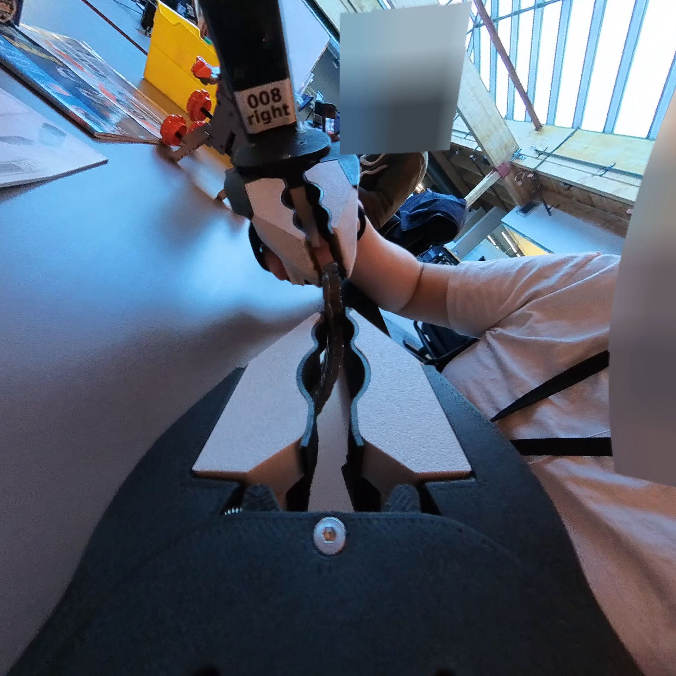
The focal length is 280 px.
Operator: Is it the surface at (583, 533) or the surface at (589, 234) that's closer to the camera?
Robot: The surface at (583, 533).
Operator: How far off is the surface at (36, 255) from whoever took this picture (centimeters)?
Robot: 15.4 cm.
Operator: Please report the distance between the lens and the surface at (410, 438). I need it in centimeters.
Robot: 7.2 cm.
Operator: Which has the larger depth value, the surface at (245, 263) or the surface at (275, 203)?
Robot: The surface at (245, 263).
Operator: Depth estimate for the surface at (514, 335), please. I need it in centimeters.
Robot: 35.8 cm.
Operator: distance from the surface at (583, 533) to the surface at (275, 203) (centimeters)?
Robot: 35.4 cm.
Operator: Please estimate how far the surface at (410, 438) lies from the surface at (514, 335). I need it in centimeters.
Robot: 35.3 cm.
